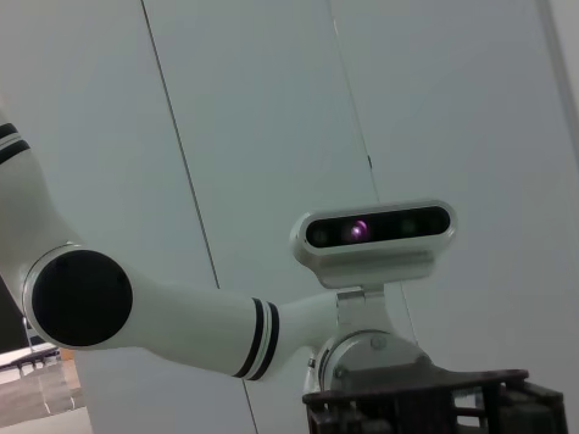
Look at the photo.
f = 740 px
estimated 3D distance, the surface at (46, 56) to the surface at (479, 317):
1.17 metres.
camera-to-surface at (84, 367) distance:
1.67 metres.
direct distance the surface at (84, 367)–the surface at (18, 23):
0.83 metres.
